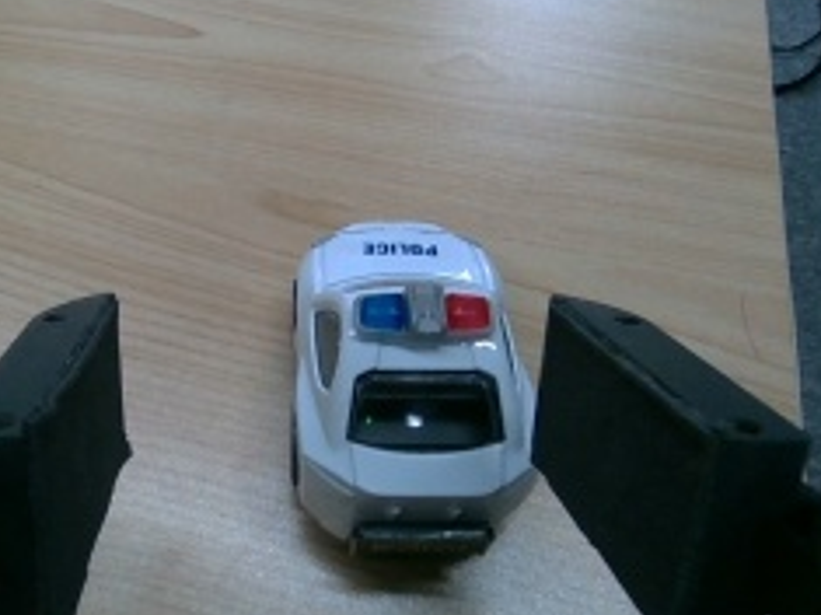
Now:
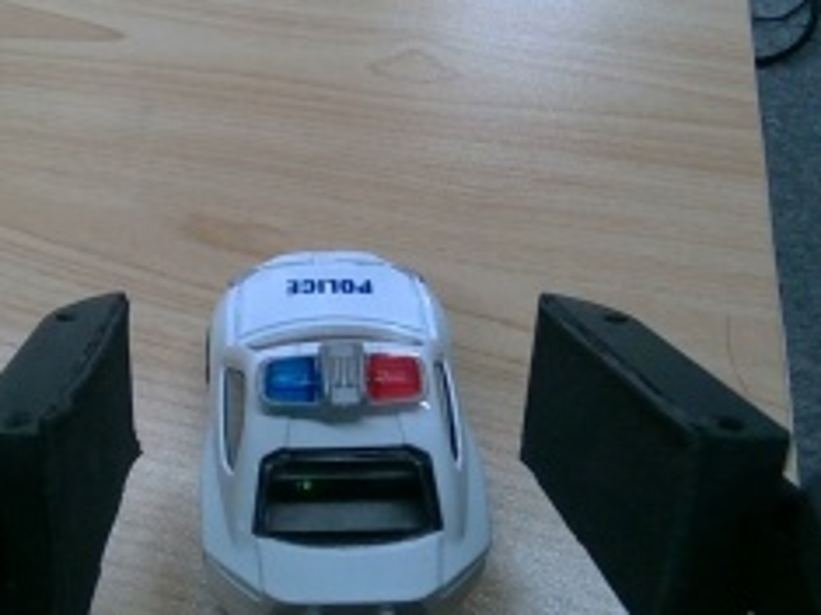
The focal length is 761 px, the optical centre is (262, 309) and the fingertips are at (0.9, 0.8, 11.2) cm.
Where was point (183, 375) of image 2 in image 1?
[264, 327]
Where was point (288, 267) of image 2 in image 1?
[363, 233]
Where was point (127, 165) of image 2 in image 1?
[210, 147]
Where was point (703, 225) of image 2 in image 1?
[724, 215]
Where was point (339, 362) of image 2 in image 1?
[423, 298]
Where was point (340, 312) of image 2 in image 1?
[411, 270]
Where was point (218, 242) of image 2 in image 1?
[292, 215]
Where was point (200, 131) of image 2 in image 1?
[275, 119]
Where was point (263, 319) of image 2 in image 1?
[345, 273]
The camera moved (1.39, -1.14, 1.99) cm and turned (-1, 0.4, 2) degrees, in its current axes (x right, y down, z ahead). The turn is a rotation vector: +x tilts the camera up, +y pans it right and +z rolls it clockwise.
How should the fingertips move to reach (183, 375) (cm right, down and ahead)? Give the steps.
Same point in image 1: (264, 327)
Lens distortion: small
Without the rotation = (264, 327) rotated by (1, -0.4, -2) degrees = (259, 314)
Shift in x = 259 - 183 = 76 px
Pixels from centre = 259 - 262 = -3 px
Depth = (focal length * move right - pixels from centre * move ahead) / shift = (761 * 1.39 - (-3) * 1.99) / 76 = (1057.79 - (-5.97)) / 76 = 1063.76 / 76 = 14.0 cm
Right of the camera = (x - centre x) * depth / focal length = (183 - 262) * 14.0 / 761 = -1.5 cm
Down from the camera = (y - centre y) * depth / focal length = (375 - 309) * 14.0 / 761 = 1.2 cm
From the fingertips = (right, down, depth) - fingertips = (-1.5, 1.2, 14.0) - (0.9, 0.8, 11.2) = (-2.4, 0.4, 2.8) cm
Would closing now pinch that exact spot? no
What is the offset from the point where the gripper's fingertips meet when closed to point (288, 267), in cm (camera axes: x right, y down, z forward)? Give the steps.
Same point in image 1: (363, 233)
Lens distortion: small
Without the rotation = (363, 233) rotated by (1, -0.4, -2) degrees = (355, 216)
Shift in x = 355 - 288 = 67 px
Pixels from centre = 355 - 262 = 93 px
Depth = (focal length * move right - pixels from centre * move ahead) / shift = (761 * 1.39 - 93 * 1.99) / 67 = (1057.79 - 185.07) / 67 = 872.72 / 67 = 13.0 cm
Right of the camera = (x - centre x) * depth / focal length = (288 - 262) * 13.0 / 761 = 0.4 cm
Down from the camera = (y - centre y) * depth / focal length = (267 - 309) * 13.0 / 761 = -0.7 cm
From the fingertips = (right, down, depth) - fingertips = (0.4, -0.7, 13.0) - (0.9, 0.8, 11.2) = (-0.5, -1.5, 1.8) cm
Would closing now pinch that exact spot? no
